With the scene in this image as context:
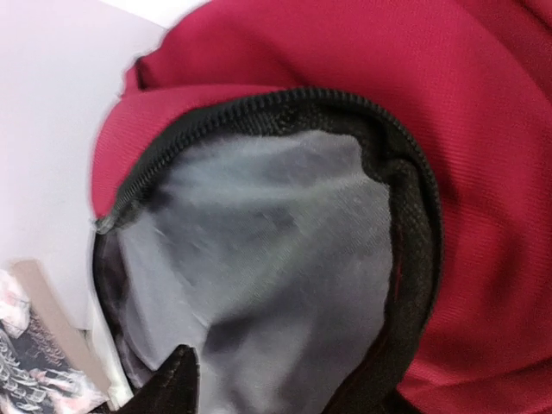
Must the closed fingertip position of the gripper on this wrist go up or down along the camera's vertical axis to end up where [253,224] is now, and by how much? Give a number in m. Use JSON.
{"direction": "up", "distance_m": 0.045}

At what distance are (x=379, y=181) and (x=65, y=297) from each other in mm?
722

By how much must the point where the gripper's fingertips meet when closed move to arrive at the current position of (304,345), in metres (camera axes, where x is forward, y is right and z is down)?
(0.001, 0.010, -0.003)

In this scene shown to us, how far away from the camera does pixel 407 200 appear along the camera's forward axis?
0.092 metres

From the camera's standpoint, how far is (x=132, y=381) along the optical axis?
0.722 ft

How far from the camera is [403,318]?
8.1 cm

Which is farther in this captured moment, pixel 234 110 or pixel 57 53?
pixel 57 53

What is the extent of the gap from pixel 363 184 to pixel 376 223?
0.55 inches

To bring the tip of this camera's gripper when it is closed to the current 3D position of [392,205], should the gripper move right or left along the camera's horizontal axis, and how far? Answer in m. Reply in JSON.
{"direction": "right", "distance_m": 0.038}

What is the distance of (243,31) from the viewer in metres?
0.130

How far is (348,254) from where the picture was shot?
3.75 inches

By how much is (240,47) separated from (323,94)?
6.8 centimetres

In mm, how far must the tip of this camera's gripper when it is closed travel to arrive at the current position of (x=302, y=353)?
9

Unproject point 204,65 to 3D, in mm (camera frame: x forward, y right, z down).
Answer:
(139, -33, -73)

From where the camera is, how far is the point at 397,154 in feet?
0.310

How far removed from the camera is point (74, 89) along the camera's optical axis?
0.457 metres

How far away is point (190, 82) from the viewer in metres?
0.140

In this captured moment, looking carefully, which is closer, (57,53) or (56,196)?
(57,53)

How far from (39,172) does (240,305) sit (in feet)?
1.880

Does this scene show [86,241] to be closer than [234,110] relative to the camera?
No

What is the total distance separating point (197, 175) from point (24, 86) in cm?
55.0

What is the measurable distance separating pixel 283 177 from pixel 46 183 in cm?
58.2

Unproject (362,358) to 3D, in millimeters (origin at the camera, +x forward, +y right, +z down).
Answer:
(82, 29, 47)

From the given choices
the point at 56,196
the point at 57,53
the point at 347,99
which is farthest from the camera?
the point at 56,196

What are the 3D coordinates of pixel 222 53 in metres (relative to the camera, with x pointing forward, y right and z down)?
(0.135, -0.024, -0.077)

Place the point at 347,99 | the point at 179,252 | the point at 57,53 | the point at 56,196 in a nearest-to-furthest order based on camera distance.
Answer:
1. the point at 347,99
2. the point at 179,252
3. the point at 57,53
4. the point at 56,196

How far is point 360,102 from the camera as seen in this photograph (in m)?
0.090
